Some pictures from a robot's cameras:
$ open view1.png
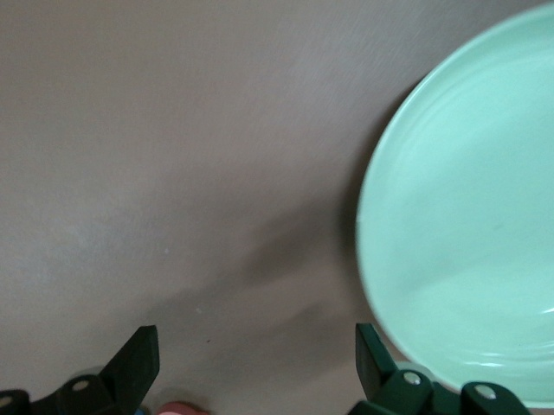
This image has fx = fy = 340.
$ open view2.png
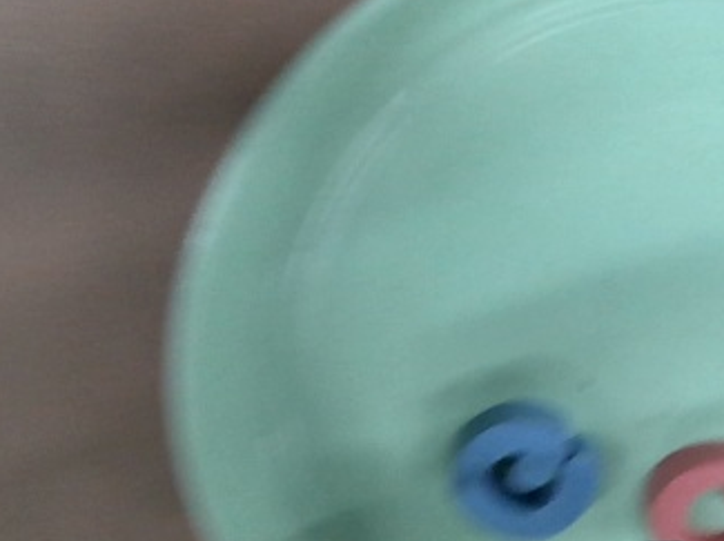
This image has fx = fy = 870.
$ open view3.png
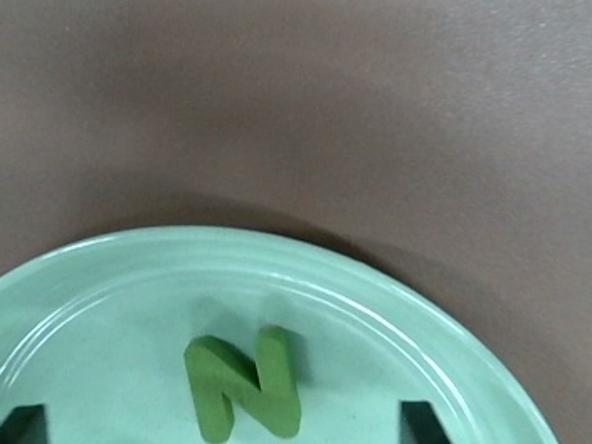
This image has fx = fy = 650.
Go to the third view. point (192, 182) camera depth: 181 mm.
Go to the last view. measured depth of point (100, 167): 182 mm.
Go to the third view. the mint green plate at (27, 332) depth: 186 mm.
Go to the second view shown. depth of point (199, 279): 162 mm.
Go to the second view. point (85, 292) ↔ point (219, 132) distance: 48 mm.
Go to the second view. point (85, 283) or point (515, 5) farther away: Point (85, 283).
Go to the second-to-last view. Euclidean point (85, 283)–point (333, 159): 66 mm.
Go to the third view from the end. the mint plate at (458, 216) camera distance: 183 mm.
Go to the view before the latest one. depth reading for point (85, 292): 197 mm.
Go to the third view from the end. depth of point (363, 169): 185 mm.
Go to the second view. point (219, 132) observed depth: 179 mm.
